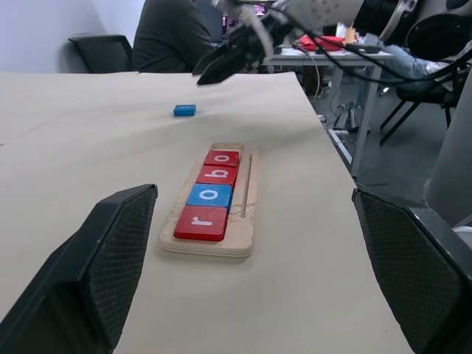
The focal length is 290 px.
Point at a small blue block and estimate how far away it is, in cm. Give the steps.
Position in the image: (203, 195)
Opposite edges: (190, 193), (231, 197)
Size in pixels = √((231 − 190)² + (197 − 193)²) = 41 px
Real size ≈ 3.0 cm
Distance = focal length × real size ÷ size in pixels = 290 × 3.0 ÷ 41 = 21.2 cm
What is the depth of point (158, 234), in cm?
19.8
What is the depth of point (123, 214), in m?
0.073
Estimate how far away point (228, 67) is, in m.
0.372
